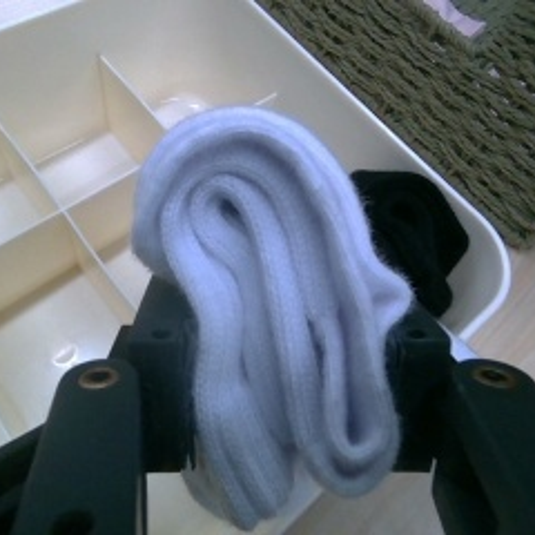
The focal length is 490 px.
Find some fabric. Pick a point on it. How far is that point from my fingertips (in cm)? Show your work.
Where the fingertips would meet: pixel (264, 299), depth ≈ 11.4 cm
Fabric: pixel (250, 232), depth ≈ 8.3 cm
Forward = object depth - fingertip depth = 8.3 - 11.4 = -3.1 cm
Right of the fingertips ≈ -0.5 cm
Down from the fingertips ≈ -1.3 cm
Straight-line distance = sqrt(forward^2 + right^2 + down^2) = sqrt((-3.1)^2 + (-0.5)^2 + (-1.3)^2) = 3.4 cm
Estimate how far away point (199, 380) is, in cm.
8.1
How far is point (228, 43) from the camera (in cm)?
23.4
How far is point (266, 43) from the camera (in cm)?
21.5
